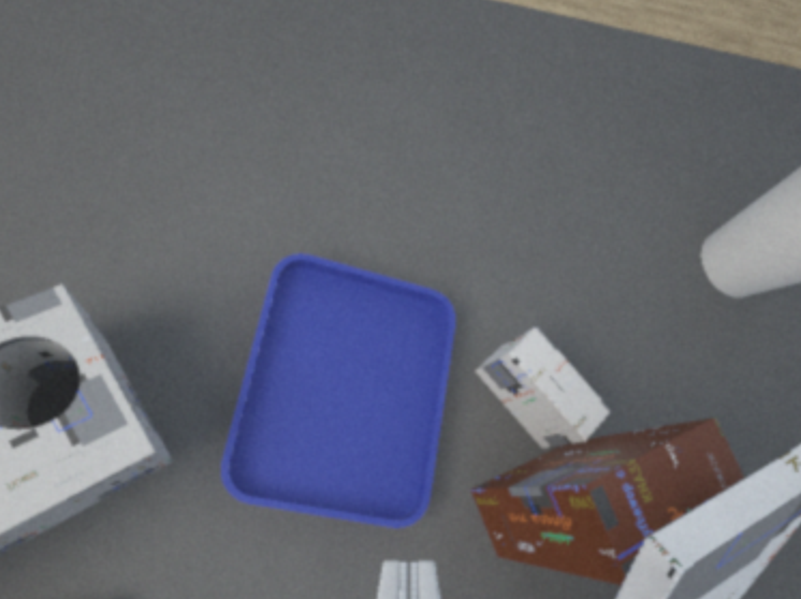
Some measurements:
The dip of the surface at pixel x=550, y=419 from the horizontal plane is 89°.
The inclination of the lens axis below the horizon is 65°.
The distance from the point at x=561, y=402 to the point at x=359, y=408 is 12.3 cm.
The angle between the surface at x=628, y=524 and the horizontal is 0°.
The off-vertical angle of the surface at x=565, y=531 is 0°.
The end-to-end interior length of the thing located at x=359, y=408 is 14.4 cm.
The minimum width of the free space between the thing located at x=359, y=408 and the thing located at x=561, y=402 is 2.4 cm.
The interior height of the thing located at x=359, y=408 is 1.2 cm.
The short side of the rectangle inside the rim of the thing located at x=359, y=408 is 11.3 cm.
